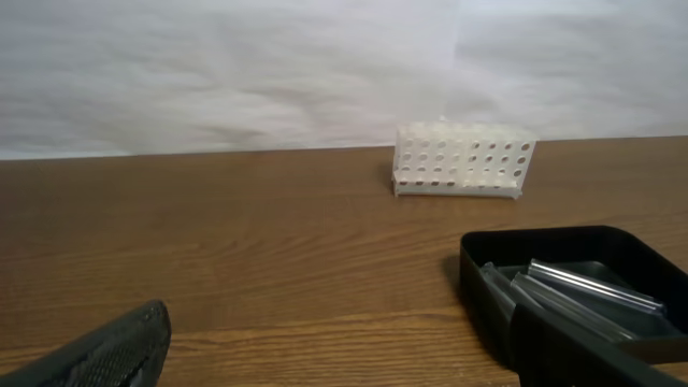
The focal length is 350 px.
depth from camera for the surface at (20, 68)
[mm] about 520 millimetres
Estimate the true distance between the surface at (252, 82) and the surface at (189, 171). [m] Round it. about 0.18 metres
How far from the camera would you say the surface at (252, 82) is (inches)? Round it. about 22 inches
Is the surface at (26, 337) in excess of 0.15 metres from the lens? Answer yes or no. yes
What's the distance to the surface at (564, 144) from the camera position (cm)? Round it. about 68 centimetres
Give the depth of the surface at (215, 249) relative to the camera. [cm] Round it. about 39 centimetres
